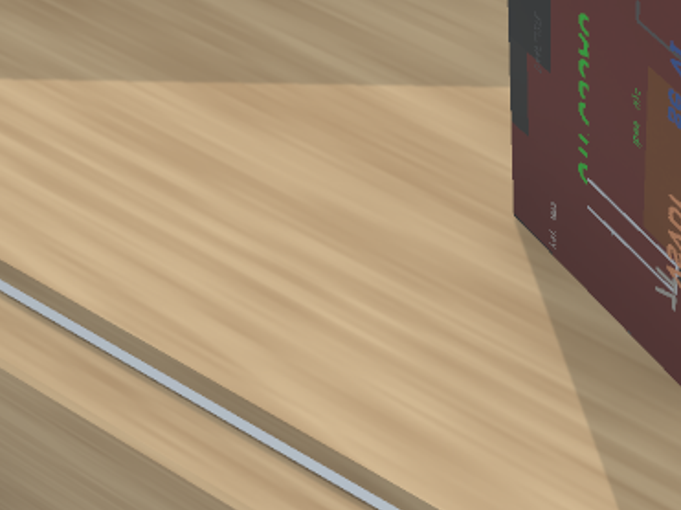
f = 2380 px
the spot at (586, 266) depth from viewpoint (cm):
35.5
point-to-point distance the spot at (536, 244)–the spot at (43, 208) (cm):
7.9
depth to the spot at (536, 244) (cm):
36.7
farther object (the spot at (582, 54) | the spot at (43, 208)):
spot at (43, 208)
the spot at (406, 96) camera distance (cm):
39.1
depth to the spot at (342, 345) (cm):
35.6
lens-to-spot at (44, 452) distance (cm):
37.9
